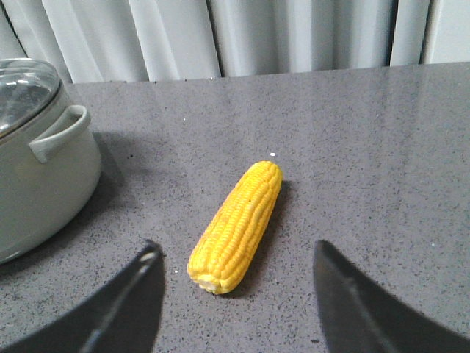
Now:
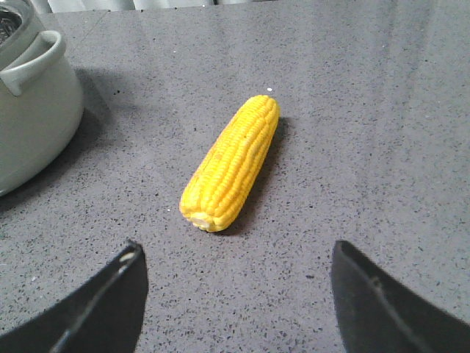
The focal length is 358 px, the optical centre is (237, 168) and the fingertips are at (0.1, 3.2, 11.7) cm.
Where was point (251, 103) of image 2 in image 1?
[255, 168]
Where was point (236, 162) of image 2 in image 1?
[241, 224]
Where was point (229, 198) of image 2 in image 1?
[235, 260]
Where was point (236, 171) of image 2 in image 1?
[242, 234]
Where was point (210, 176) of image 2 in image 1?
[217, 239]
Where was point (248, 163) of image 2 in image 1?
[253, 226]
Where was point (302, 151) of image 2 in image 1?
[304, 213]
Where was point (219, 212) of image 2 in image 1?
[226, 275]
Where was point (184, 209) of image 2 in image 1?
[192, 271]
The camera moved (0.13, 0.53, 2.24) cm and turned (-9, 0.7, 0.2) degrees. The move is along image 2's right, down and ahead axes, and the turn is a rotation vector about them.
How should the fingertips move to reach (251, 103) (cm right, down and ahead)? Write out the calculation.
Match in image 1: (255, 168)
Lens distortion: small
Corrected for the turn = (255, 168) rotated by (9, -0.7, -0.2) degrees = (251, 111)
Parallax in y = 111 - 103 = 8 px, too small to triangulate
Depth by eye ≈ 36.0 cm
Right of the camera = (x - centre x) · depth / focal length = (251 - 237) · 36.0 / 358 = 1.4 cm
Down from the camera = (y - centre y) · depth / focal length = (103 - 168) · 36.0 / 358 = -6.5 cm
From the fingertips = (right, down, depth) - fingertips = (1.4, -6.5, 36.0) - (0.1, 3.2, 11.7) = (1.3, -9.7, 24.3) cm
Is that point where the fingertips would close? no
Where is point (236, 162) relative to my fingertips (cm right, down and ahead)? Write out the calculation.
Match in image 1: (241, 224)
Lens distortion: small
Corrected for the turn = (241, 224) rotated by (9, -0.7, -0.2) degrees = (237, 167)
Parallax in y = 167 - 162 = 5 px, too small to triangulate
Depth by eye ≈ 30.7 cm
Right of the camera = (x - centre x) · depth / focal length = (236 - 237) · 30.7 / 358 = -0.1 cm
Down from the camera = (y - centre y) · depth / focal length = (162 - 168) · 30.7 / 358 = -0.5 cm
From the fingertips = (right, down, depth) - fingertips = (-0.1, -0.5, 30.7) - (0.1, 3.2, 11.7) = (-0.2, -3.7, 19.0) cm
Is that point where the fingertips would close? no
